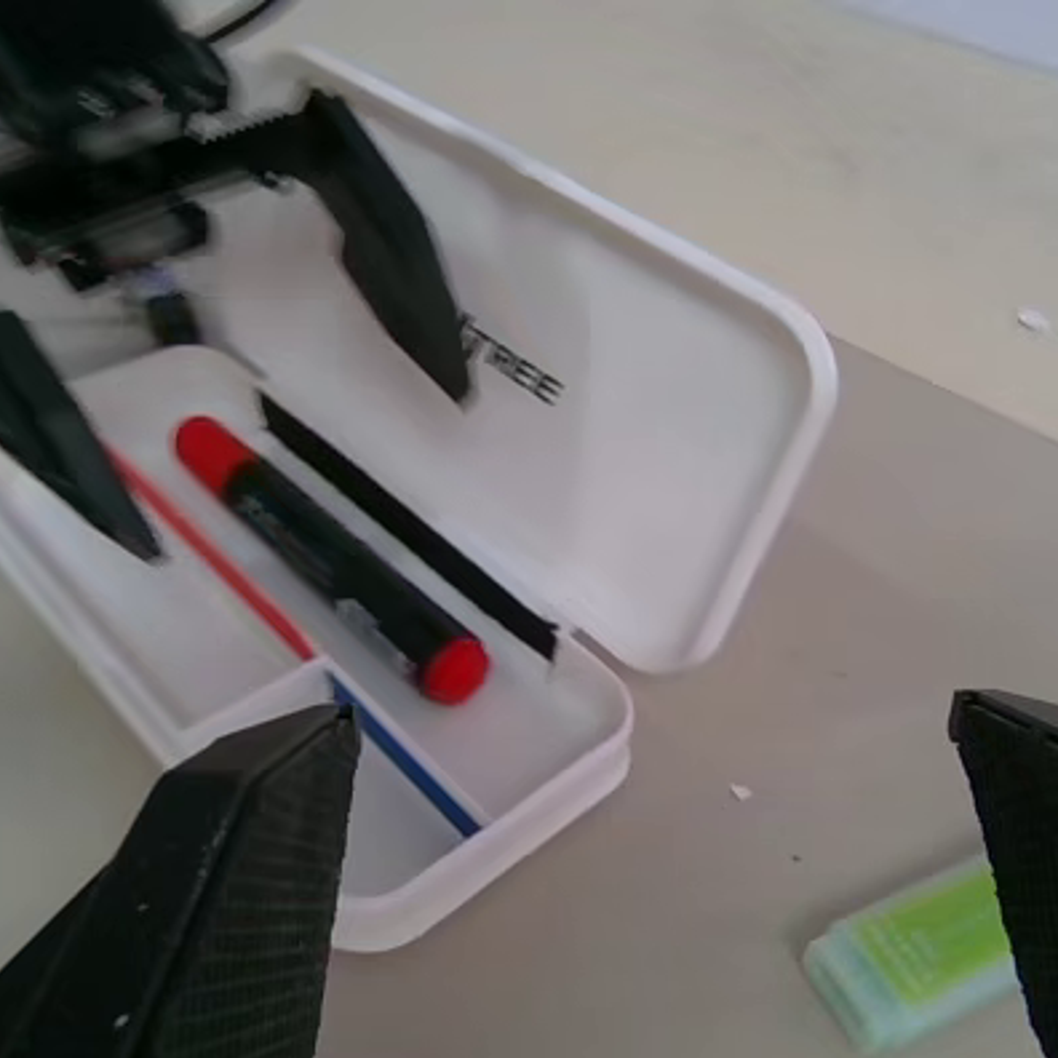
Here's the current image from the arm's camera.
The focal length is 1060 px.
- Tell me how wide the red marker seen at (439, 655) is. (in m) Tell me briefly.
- The breadth of the red marker seen at (439, 655) is about 0.017 meters.
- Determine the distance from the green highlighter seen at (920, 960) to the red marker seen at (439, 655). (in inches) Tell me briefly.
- The green highlighter seen at (920, 960) and the red marker seen at (439, 655) are 4.8 inches apart.
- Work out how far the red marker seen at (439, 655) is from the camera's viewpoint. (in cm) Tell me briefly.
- The red marker seen at (439, 655) has a depth from the camera of 24.3 centimeters.
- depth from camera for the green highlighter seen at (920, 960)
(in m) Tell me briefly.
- The camera is separated from the green highlighter seen at (920, 960) by 0.213 meters.
